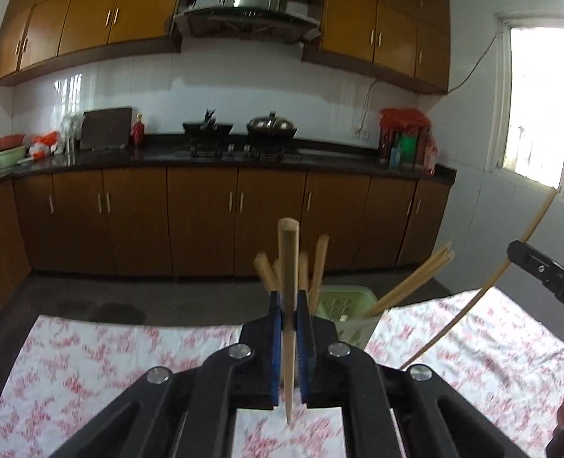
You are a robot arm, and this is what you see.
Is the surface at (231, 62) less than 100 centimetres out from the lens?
no
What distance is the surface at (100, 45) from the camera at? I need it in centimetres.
101.6 centimetres
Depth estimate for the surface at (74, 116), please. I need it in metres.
1.346 metres
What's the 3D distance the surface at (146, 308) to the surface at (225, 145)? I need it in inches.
41.5 inches
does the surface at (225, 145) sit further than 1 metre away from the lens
yes
